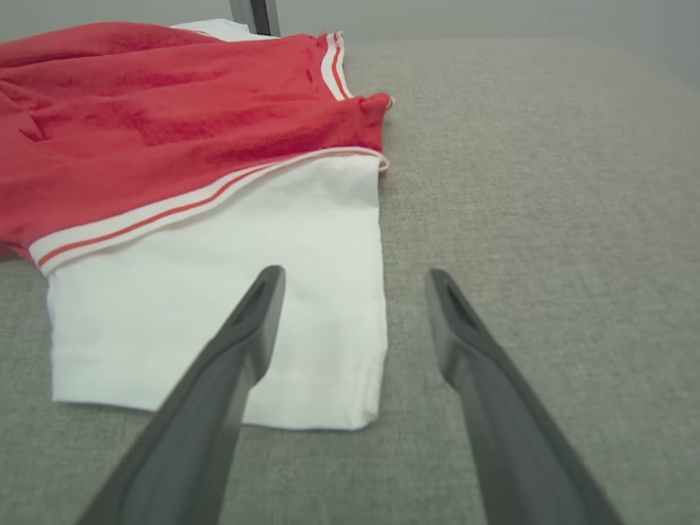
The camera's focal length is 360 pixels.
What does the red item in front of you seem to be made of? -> It seems to be made of soft fabric.
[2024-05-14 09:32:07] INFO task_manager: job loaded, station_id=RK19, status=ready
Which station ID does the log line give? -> The station ID in the log line is RK19.
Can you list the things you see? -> Red and white cloth garment, grey surface, gripper fingers.
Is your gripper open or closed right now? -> It's open.
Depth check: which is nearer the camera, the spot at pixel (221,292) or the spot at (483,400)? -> spot at (483,400)
